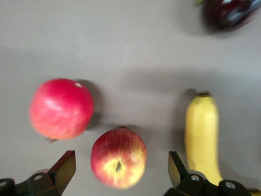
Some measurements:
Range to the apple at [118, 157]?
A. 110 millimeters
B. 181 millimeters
B
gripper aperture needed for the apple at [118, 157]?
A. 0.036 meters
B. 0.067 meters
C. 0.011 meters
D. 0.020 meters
B
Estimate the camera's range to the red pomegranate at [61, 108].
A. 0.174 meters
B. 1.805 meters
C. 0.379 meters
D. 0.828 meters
A
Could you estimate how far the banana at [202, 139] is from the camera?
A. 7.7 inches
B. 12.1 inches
A
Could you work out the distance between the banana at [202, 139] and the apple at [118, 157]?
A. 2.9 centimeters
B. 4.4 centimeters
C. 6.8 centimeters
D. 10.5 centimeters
D
